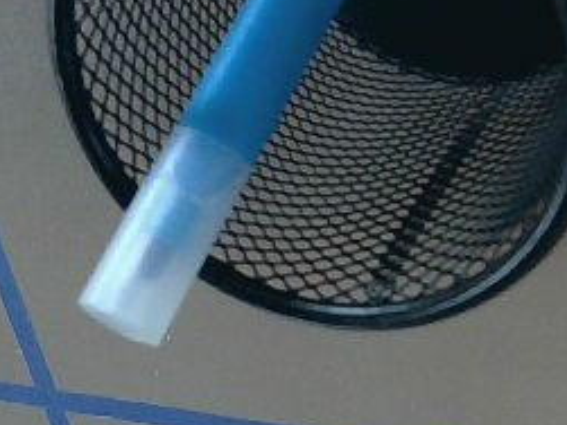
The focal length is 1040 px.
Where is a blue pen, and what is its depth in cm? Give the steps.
Location: (258, 80)
Edges: (212, 60), (288, 101)
Span in pixels = √((288 - 212)² + (101 - 60)²) = 86 px
Real span ≈ 1.5 cm
Depth = focal length · real span / span in pixels = 1040 · 1.5 / 86 = 18.1 cm
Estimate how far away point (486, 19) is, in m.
0.240
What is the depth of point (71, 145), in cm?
32.9
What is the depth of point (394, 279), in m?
0.183
